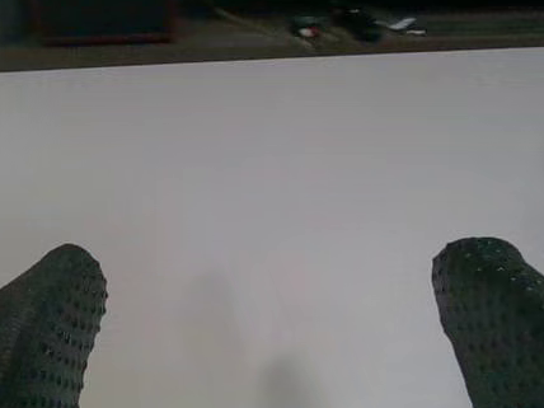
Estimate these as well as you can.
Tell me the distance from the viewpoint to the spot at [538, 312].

I'd estimate 74 millimeters.

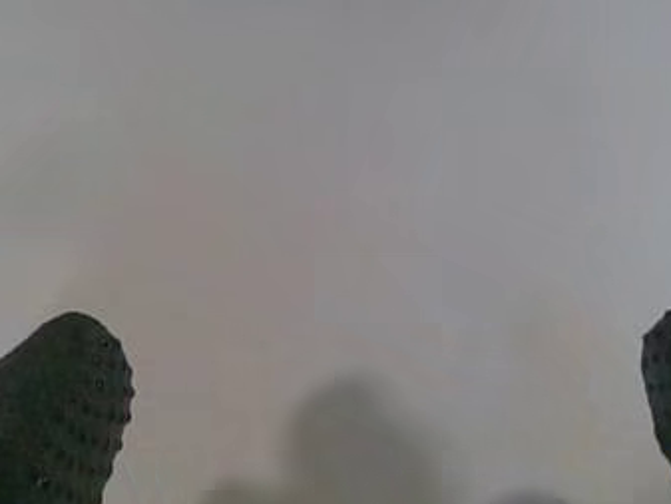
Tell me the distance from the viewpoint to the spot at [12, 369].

I'd estimate 79 millimeters.

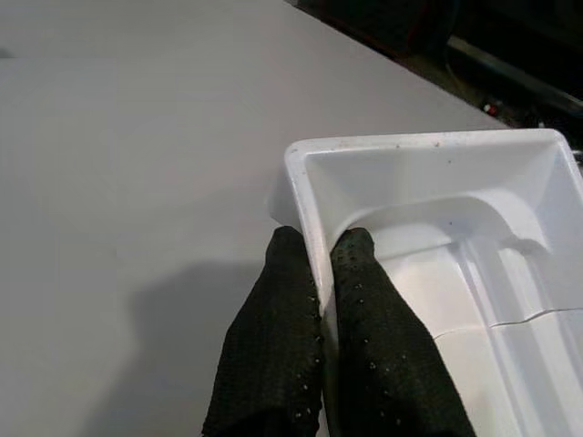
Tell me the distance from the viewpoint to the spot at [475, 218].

I'd estimate 127 millimeters.

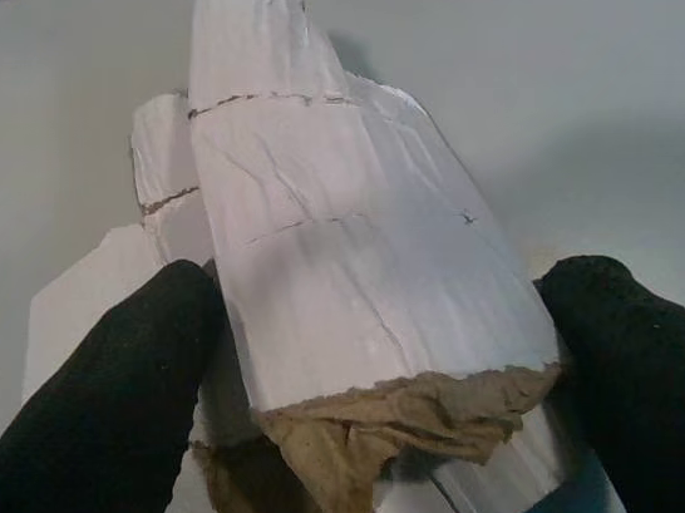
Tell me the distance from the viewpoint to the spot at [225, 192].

I'd estimate 97 millimeters.

